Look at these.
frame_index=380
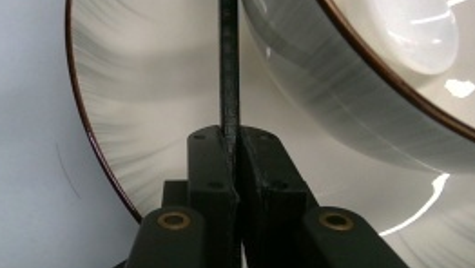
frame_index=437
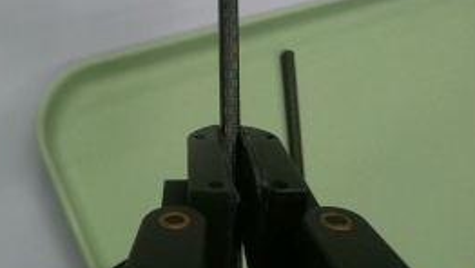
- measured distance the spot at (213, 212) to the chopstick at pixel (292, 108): 149mm
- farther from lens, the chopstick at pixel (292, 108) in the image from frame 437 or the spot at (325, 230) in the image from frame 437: The chopstick at pixel (292, 108) in the image from frame 437
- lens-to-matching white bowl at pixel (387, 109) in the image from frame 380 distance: 85mm
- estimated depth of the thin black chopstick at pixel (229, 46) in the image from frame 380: 101mm
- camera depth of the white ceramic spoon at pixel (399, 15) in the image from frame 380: 143mm
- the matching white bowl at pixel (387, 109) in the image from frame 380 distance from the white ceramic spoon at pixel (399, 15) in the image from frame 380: 72mm
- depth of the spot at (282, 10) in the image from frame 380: 89mm
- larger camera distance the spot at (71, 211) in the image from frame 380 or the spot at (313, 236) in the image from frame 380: The spot at (71, 211) in the image from frame 380
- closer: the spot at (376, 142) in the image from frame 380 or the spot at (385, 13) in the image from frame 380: The spot at (376, 142) in the image from frame 380
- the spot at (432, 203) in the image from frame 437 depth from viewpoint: 243mm
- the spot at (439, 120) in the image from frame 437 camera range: 270mm
